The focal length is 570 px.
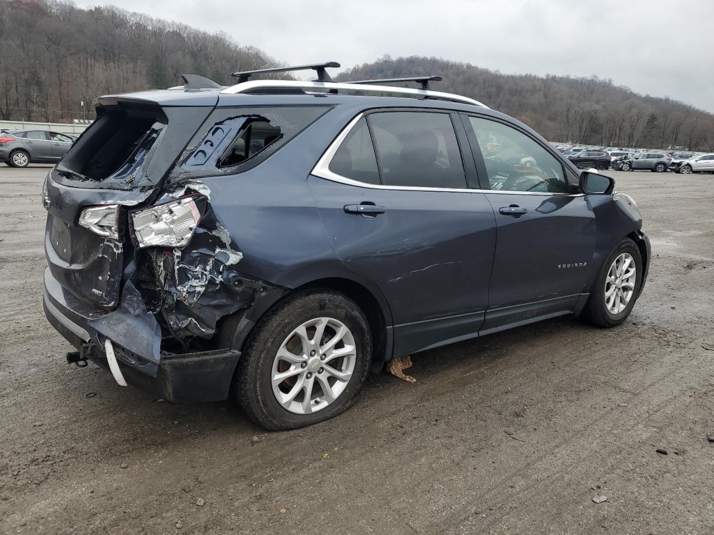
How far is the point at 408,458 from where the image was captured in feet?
9.66

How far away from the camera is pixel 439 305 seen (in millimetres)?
3578

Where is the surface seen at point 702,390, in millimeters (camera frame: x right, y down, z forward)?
(2312, 823, 3795)

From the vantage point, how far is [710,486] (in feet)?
9.09

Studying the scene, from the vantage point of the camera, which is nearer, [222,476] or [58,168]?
[222,476]

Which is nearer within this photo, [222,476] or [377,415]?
[222,476]

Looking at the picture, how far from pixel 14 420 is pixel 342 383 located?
184 centimetres

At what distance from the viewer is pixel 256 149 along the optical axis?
3.00 m

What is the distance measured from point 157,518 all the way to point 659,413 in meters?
2.91

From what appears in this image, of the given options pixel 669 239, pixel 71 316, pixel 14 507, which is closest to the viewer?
pixel 14 507

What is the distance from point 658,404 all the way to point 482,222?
1.60 m

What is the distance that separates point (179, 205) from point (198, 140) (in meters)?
0.39

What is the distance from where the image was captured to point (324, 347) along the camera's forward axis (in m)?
3.14

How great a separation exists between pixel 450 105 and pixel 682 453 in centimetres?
249

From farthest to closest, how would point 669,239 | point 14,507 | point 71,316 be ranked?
1. point 669,239
2. point 71,316
3. point 14,507

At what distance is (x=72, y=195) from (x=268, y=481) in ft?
5.75

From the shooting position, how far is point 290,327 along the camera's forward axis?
2.95 metres

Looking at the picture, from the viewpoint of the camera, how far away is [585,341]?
4.69 metres

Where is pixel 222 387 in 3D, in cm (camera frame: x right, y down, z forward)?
(-67, 60, 285)

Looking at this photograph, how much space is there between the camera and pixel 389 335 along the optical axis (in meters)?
3.41

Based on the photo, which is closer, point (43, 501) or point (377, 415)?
point (43, 501)

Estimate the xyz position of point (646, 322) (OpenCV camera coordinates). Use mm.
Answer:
(2656, 510, 5207)

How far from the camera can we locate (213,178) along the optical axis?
2.77m
